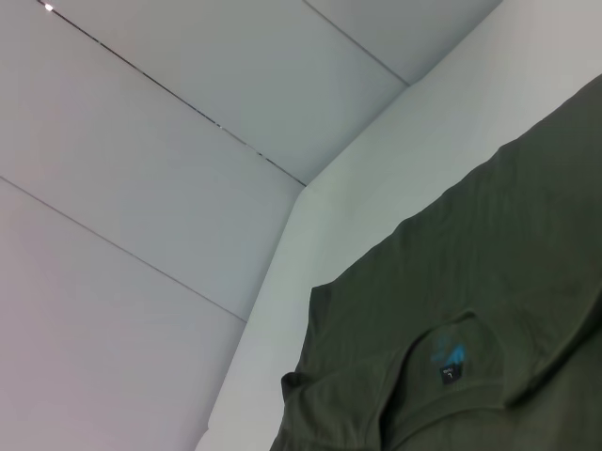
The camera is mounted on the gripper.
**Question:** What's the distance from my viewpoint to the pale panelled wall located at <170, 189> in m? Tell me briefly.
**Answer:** I'd say 1.164 m.

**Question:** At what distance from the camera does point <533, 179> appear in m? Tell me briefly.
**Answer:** Its depth is about 0.532 m.

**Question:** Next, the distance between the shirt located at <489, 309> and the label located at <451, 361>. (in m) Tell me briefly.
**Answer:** It's about 0.053 m.

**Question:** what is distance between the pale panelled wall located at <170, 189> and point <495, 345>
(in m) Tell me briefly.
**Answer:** Approximately 0.852 m.

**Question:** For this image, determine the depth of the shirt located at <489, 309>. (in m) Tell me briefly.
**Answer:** I'd say 0.477 m.

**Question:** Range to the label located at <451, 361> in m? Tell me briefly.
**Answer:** I'd estimate 0.479 m.

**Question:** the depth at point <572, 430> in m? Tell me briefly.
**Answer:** Roughly 0.342 m from the viewpoint.

